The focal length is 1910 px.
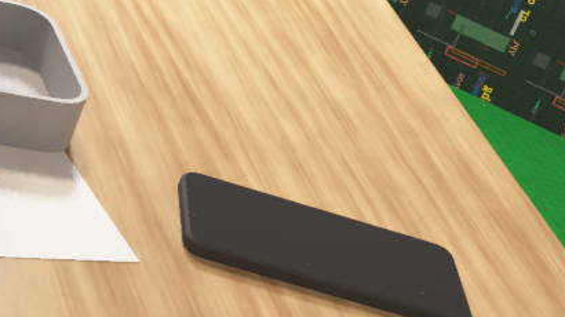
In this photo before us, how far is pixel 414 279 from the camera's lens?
99.8 cm

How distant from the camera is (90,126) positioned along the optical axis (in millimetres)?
1027

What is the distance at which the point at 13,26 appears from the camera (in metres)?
1.06

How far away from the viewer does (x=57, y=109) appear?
0.97 meters

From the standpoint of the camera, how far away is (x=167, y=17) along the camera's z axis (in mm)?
1196

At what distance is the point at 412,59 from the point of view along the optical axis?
1.29 m

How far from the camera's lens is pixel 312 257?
0.98 metres
